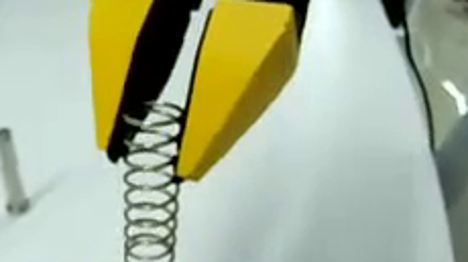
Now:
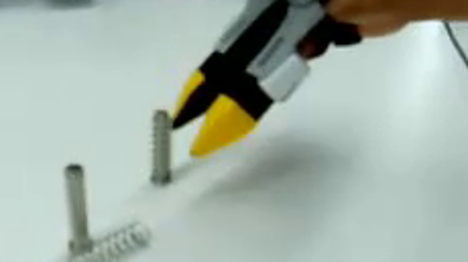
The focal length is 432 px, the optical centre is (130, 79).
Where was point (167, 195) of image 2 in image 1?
[31, 223]
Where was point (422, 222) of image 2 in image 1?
[342, 220]
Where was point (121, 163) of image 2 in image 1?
out of view
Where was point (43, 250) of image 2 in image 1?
out of view
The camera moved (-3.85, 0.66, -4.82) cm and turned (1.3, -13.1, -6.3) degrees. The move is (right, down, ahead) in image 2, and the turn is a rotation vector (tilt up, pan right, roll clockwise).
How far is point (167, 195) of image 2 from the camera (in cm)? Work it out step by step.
Same point in image 1: (31, 223)
Lens distortion: too large to triangulate
Depth by eye ≈ 30.9 cm
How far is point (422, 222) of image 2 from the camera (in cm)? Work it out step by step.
Same point in image 1: (342, 220)
Lens distortion: too large to triangulate
Depth by eye ≈ 24.9 cm
